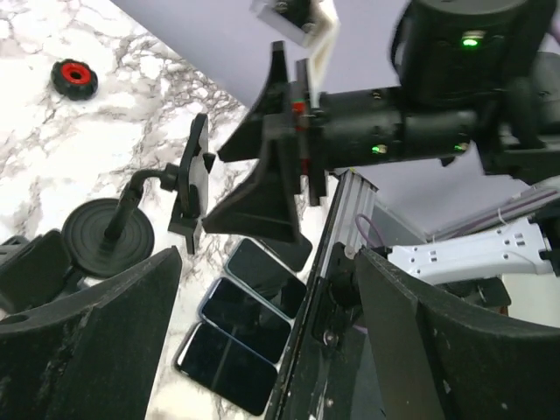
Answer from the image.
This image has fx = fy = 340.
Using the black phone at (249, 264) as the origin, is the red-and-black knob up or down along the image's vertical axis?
Up.

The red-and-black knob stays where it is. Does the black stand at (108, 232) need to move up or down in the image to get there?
Up.

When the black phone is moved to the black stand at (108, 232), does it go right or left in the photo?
Left.

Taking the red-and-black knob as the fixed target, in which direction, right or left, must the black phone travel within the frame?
Left.

